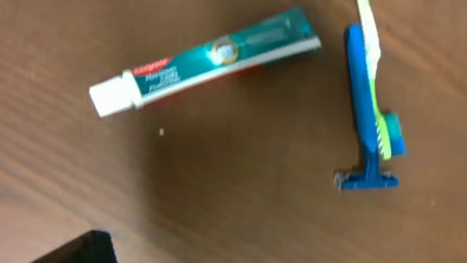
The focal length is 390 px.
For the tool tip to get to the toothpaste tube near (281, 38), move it 5 millimetres to the left, 6 millimetres up and 173 millimetres forward.
